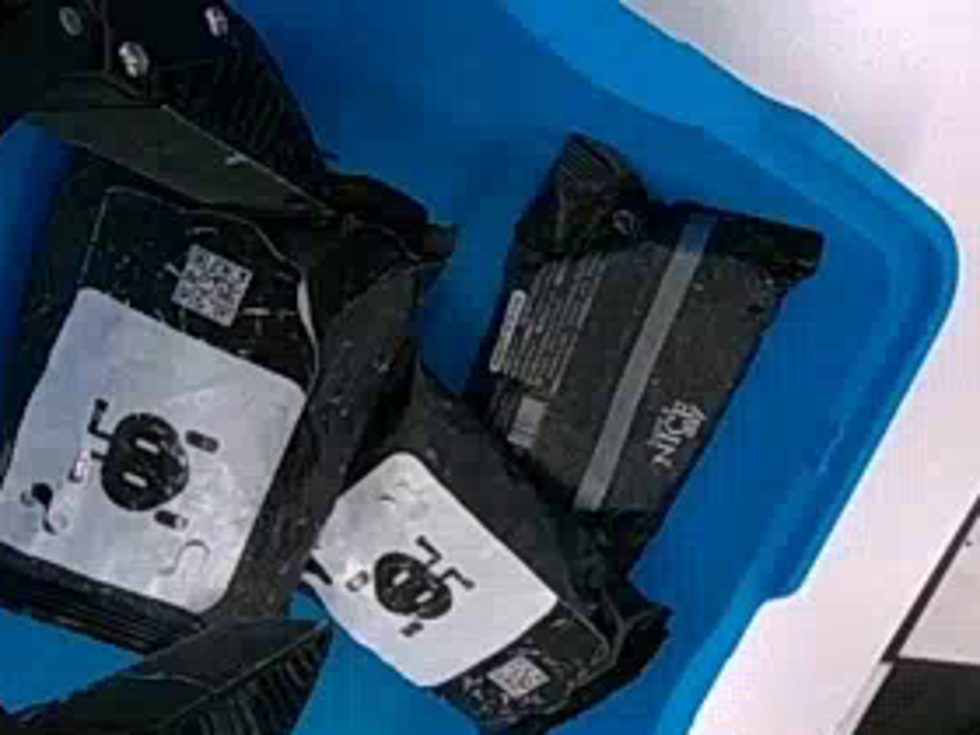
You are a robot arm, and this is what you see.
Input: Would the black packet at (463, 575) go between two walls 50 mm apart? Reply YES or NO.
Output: NO
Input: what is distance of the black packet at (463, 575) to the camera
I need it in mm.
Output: The camera is separated from the black packet at (463, 575) by 214 mm.
